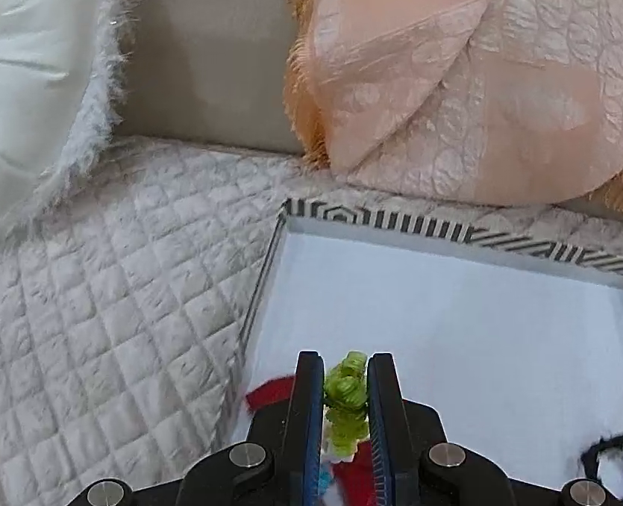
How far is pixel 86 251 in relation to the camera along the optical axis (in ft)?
1.201

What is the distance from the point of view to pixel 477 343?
31.3 cm

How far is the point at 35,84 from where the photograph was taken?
0.295m

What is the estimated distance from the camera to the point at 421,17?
0.300 metres

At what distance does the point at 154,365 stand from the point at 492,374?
23.8 cm

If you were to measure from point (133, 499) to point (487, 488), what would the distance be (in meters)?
0.057

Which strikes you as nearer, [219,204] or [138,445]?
[138,445]

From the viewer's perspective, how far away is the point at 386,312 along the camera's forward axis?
12.99 inches

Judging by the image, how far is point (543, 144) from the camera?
0.347 m

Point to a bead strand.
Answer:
(346, 394)

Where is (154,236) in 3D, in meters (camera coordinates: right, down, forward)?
(-0.135, -0.014, 0.380)

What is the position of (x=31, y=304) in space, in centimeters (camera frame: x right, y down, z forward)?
(-23.3, 4.2, 33.0)

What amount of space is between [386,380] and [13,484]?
292 millimetres

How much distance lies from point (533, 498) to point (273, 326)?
0.266m

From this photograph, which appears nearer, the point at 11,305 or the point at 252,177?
the point at 11,305

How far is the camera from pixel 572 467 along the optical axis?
0.824 feet

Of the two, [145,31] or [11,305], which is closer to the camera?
[11,305]

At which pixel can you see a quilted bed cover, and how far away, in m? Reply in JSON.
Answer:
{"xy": [12, 330], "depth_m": 0.314}

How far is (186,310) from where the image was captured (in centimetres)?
33.6
